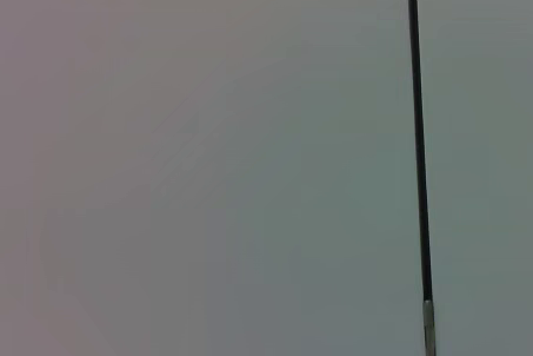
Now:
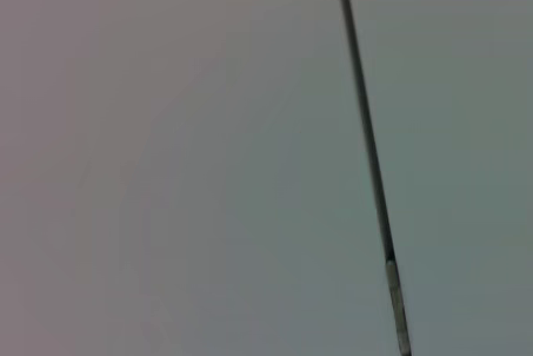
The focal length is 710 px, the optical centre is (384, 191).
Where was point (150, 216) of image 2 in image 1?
[204, 238]
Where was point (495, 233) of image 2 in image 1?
[528, 280]
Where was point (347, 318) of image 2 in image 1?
[379, 353]
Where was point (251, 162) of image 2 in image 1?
[309, 194]
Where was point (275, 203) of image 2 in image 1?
[326, 235]
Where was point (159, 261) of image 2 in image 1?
[204, 283]
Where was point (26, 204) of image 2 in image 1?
[84, 218]
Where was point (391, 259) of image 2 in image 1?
[428, 299]
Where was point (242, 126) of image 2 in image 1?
[307, 161]
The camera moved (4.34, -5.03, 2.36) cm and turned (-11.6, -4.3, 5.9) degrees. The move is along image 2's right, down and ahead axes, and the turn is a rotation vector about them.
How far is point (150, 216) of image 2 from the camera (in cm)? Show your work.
Match in image 1: (204, 238)
Lens distortion: small
With the camera's turn undone = (204, 238) rotated by (11.6, 4.3, -5.9) degrees = (257, 110)
Parallax in x = 257 − 150 = 107 px
Pixels from centre = 257 − 384 = -127 px
Depth = (focal length × move right − pixels from centre × move ahead) ÷ parallax = (710 × 4.34 − (-127) × 2.36) ÷ 107 = (3081.4 − (-299.72)) ÷ 107 = 3381.12 ÷ 107 = 31.6 cm
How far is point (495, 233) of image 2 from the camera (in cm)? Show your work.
Match in image 1: (528, 280)
Lens distortion: small
With the camera's turn undone = (528, 280) rotated by (11.6, 4.3, -5.9) degrees = (585, 118)
Parallax in y = 118 − 233 = -115 px
Pixels from centre = 118 − 191 = -73 px
Depth = (focal length × move down − pixels from centre × move ahead) ÷ parallax = (710 × (-5.03) − (-73) × 2.36) ÷ (-115) = (-3571.3 − (-172.28)) ÷ (-115) = -3399.02 ÷ (-115) = 29.6 cm
